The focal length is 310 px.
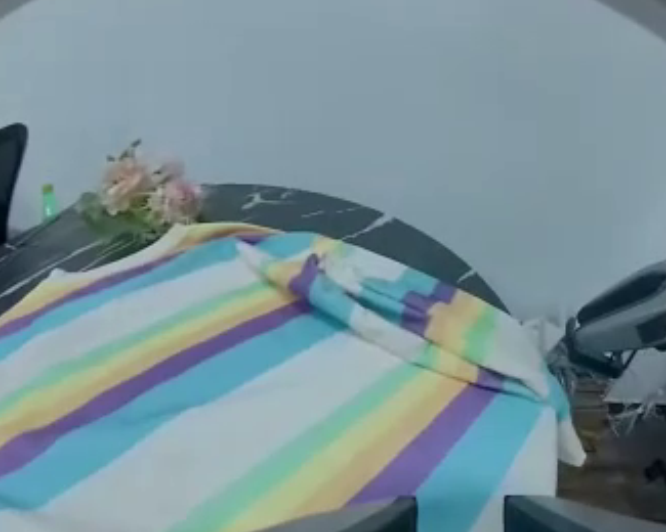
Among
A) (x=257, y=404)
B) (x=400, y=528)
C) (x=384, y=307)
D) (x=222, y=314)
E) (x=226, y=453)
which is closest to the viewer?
(x=400, y=528)

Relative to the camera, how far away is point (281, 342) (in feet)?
0.827

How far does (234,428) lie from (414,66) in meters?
0.824

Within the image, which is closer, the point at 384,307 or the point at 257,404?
the point at 257,404

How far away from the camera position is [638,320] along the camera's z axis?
0.151m

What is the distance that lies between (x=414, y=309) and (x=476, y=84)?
715 mm

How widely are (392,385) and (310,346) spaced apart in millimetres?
73

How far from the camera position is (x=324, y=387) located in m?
0.209

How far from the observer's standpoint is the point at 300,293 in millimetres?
274

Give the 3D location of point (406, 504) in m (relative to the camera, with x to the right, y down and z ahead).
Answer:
(0.019, 0.079, 0.082)

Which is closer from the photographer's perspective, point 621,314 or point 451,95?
point 621,314

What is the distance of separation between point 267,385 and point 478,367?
156mm

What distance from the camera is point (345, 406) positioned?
0.638ft

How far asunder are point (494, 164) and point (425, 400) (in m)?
0.750

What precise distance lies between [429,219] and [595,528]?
0.870 m

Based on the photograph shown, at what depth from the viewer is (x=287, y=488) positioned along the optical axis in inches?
5.72

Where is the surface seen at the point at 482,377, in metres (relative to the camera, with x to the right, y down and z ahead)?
(0.109, 0.082, 0.202)

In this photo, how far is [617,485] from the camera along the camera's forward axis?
0.579 metres

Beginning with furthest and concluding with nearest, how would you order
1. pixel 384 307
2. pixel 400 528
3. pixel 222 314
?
pixel 222 314
pixel 384 307
pixel 400 528

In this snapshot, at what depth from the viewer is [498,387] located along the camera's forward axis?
0.636 feet

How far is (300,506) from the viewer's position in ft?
0.445

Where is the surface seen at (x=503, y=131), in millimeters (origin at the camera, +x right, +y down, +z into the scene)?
(397, -366, 709)

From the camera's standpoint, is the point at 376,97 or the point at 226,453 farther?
the point at 376,97
